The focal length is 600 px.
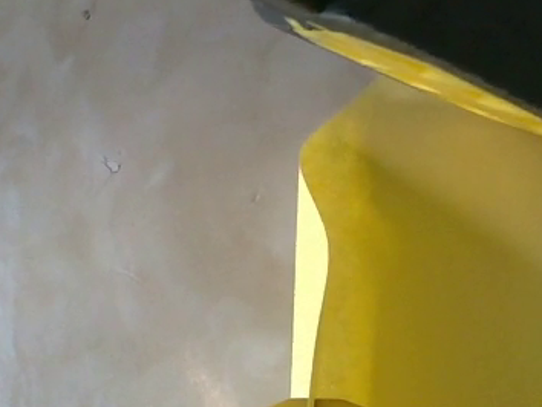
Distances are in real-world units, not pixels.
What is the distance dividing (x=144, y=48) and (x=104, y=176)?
1.55 inches

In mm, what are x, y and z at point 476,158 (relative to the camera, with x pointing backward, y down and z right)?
(-119, -9, 42)

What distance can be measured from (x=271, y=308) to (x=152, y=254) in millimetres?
37

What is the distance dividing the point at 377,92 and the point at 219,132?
0.04 m

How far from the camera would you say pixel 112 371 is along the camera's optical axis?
0.15 metres

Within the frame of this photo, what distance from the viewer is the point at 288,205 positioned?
0.452ft

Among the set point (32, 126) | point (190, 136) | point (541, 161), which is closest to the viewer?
point (541, 161)

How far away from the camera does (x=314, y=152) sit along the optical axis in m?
0.14

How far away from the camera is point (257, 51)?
155 millimetres

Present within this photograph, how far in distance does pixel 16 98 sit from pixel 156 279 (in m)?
0.09

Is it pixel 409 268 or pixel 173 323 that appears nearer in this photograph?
pixel 409 268

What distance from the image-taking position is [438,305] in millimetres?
114

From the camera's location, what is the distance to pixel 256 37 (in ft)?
0.51

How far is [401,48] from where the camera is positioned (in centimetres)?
6.2

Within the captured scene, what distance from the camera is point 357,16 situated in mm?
61

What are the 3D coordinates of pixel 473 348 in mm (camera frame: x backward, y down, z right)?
(-109, 27, 38)

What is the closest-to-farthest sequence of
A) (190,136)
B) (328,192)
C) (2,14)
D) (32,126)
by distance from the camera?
(328,192), (190,136), (32,126), (2,14)

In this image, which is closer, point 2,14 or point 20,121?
point 20,121

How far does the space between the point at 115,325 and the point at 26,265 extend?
3.9cm

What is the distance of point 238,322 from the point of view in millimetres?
136

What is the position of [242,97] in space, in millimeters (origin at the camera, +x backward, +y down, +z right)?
(-153, -27, -7)

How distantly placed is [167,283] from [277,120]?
48mm

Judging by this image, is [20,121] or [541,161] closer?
[541,161]
